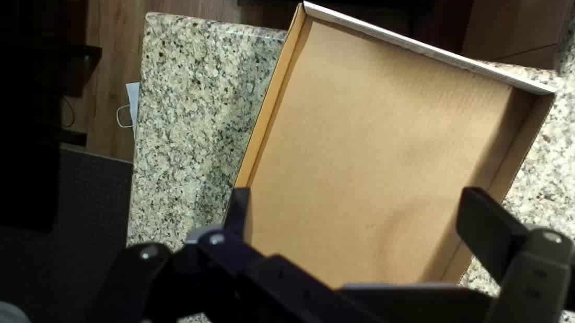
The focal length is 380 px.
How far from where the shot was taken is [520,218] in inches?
20.24

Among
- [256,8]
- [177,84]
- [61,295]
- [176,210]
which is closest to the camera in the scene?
[177,84]

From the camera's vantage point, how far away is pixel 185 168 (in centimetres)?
59.9

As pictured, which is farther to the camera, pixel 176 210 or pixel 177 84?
pixel 176 210

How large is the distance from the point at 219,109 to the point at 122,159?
1.079 metres

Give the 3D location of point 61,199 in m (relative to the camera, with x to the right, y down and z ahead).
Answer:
(-0.911, 0.154, 1.540)

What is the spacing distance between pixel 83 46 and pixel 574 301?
1545mm

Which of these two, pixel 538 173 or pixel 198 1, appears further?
pixel 198 1

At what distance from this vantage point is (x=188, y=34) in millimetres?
541

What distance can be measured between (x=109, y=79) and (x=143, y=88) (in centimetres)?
100.2

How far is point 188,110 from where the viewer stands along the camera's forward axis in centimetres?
57.5

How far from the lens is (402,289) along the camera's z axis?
97 millimetres

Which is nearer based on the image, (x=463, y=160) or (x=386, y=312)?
(x=386, y=312)

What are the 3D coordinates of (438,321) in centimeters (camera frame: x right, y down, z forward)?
(3.4, 3.6, 8.5)

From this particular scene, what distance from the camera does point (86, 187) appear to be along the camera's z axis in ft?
4.955

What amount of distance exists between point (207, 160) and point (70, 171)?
118.1 cm

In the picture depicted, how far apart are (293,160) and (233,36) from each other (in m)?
0.193

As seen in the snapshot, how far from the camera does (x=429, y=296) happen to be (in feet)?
0.308

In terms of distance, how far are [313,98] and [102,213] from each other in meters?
1.280

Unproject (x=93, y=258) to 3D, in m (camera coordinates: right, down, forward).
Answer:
(-0.790, 0.397, 1.556)

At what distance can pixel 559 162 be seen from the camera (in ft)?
1.628

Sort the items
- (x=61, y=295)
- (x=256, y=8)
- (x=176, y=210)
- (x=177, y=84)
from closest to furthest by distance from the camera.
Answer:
(x=177, y=84) < (x=176, y=210) < (x=256, y=8) < (x=61, y=295)

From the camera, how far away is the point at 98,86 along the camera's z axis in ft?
4.793
